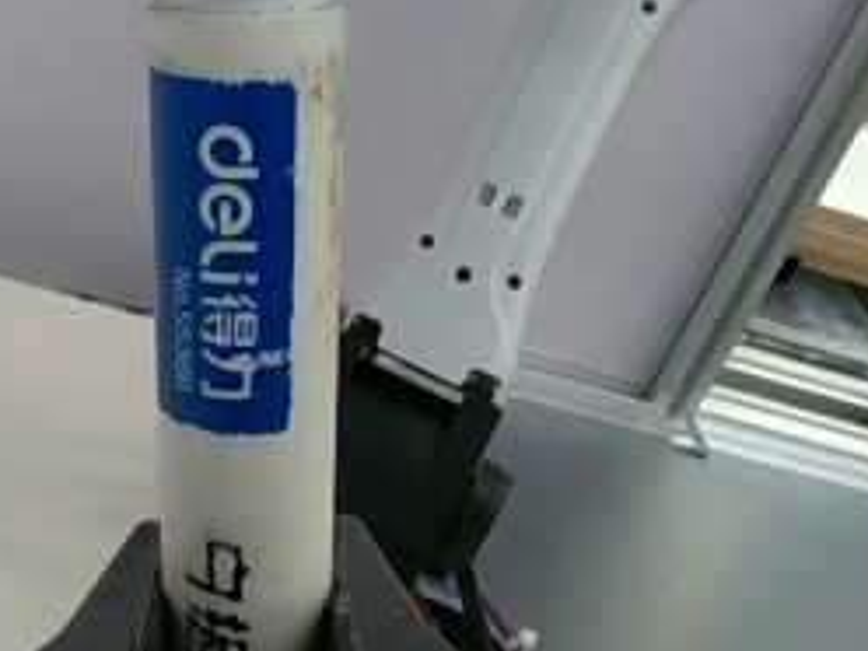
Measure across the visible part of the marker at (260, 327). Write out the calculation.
Actual span ≈ 1.4 cm
Edges: (159, 327), (337, 327)
Span in pixels = 337 - 159 = 178 px
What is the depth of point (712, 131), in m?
0.786
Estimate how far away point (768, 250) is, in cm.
81.3
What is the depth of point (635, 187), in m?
0.805
